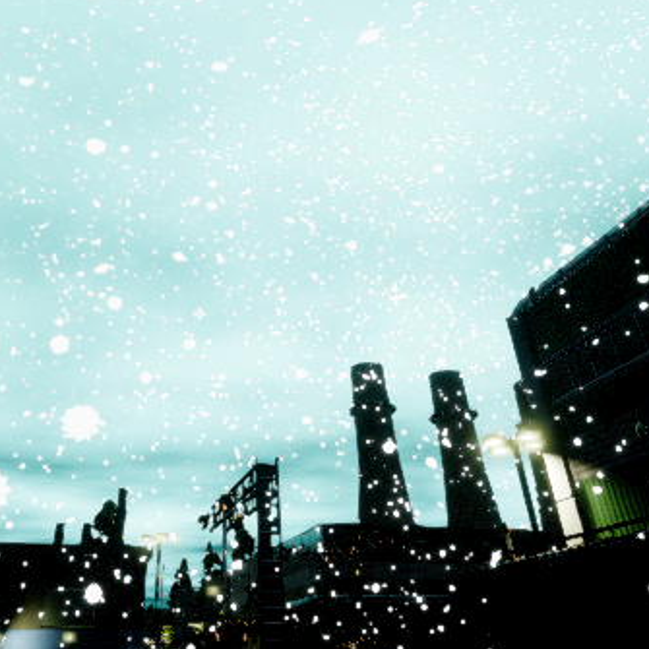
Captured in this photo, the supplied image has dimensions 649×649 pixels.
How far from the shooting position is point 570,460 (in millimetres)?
24525

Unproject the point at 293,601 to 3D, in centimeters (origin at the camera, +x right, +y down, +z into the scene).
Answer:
(-269, 1936, 4616)

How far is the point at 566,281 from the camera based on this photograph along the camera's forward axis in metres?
25.3

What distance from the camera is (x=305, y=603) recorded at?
4330 cm

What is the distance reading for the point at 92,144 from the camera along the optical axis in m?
4.71

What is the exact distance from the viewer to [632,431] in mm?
22132

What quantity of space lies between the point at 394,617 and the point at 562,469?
986 inches

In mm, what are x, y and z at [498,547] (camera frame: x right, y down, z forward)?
(12361, 16167, 50139)

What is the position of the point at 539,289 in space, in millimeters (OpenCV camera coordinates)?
(8803, -1685, 27713)

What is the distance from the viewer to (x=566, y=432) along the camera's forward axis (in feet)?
81.3

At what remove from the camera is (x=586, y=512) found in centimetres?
2372

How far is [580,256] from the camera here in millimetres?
25753

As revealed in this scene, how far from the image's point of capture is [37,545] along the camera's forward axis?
4638cm
